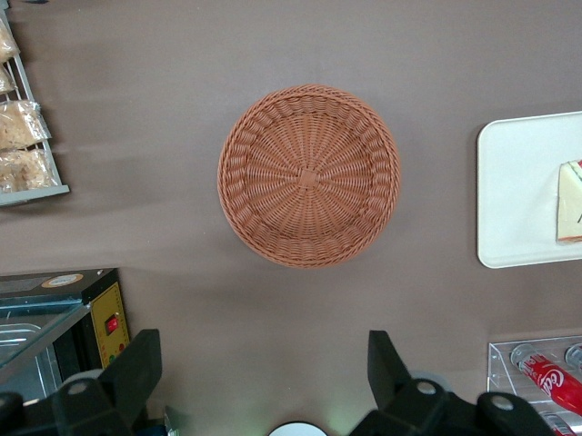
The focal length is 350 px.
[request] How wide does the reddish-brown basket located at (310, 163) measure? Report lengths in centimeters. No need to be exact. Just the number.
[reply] 29
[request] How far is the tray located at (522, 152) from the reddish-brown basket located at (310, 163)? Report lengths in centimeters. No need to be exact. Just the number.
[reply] 37
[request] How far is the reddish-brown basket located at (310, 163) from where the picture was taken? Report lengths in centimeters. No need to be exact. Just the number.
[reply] 60
